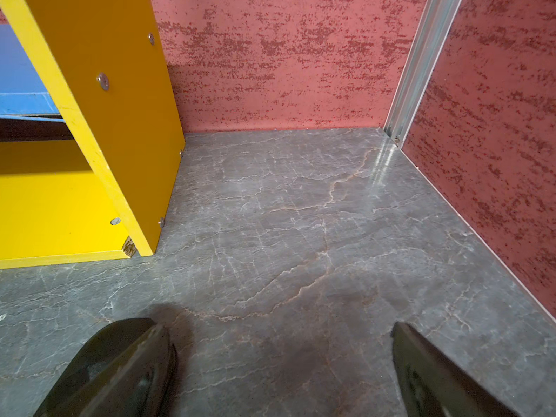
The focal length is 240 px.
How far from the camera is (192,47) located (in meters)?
0.351

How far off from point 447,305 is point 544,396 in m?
0.071

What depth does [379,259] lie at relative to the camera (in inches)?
9.54

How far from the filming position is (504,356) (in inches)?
7.29

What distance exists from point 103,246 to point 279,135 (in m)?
0.290

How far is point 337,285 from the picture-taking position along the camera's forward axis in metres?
0.220

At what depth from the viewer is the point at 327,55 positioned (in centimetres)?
38.5

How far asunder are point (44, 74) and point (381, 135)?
0.430 m

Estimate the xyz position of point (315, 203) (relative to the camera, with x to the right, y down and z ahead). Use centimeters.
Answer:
(4.7, -0.6, 29.3)

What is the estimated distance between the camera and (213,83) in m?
0.388

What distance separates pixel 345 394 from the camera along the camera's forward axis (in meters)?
0.164

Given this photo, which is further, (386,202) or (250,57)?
(250,57)

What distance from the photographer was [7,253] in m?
0.217

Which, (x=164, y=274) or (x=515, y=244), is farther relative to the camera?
(x=515, y=244)

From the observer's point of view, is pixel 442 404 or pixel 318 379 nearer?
pixel 442 404

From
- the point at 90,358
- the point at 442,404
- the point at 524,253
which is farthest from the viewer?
the point at 524,253

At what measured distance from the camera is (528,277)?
0.282 m

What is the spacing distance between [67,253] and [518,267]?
19.61 inches

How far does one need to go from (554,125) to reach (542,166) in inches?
1.56

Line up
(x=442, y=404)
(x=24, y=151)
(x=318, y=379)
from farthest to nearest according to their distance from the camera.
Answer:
(x=24, y=151) > (x=318, y=379) > (x=442, y=404)

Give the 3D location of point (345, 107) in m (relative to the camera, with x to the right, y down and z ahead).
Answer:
(0.129, -0.180, 0.449)

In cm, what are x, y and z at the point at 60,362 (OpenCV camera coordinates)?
(-15.5, 10.3, 16.9)

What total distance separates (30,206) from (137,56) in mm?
195
